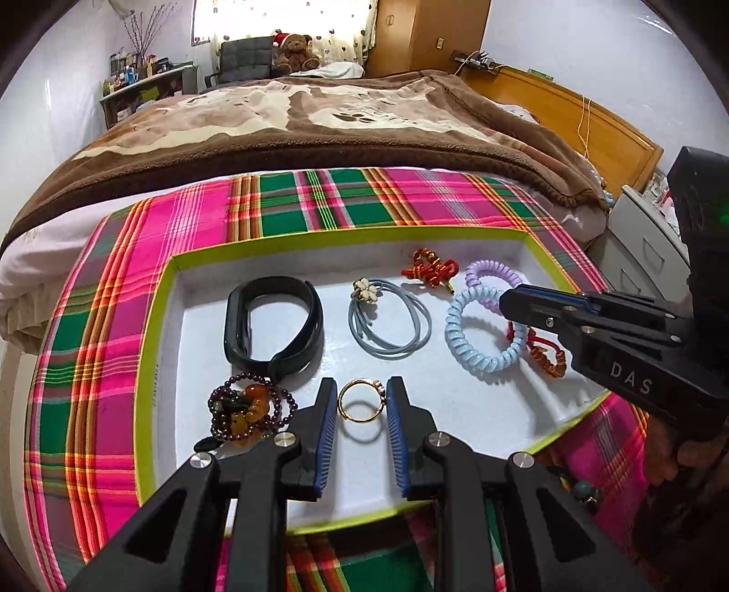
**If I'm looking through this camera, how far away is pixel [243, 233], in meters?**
Approximately 0.21 meters

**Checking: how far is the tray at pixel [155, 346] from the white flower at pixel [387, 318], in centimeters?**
Approximately 13 centimeters

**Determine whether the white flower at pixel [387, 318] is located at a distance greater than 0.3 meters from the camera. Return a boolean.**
False

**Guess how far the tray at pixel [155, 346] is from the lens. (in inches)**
Approximately 5 inches

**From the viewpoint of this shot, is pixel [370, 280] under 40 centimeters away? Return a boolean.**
True

